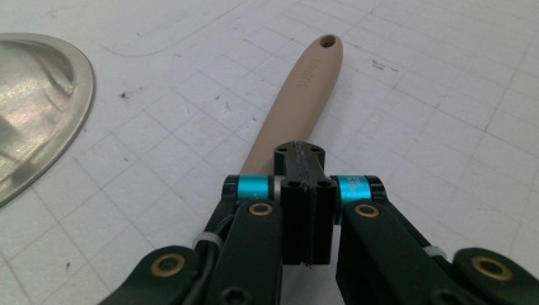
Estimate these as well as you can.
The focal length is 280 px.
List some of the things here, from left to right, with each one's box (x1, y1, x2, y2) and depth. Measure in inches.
1. silver metal bowl: [0, 33, 94, 207]; 5.9 in
2. beige plastic spatula: [240, 34, 343, 174]; 5.4 in

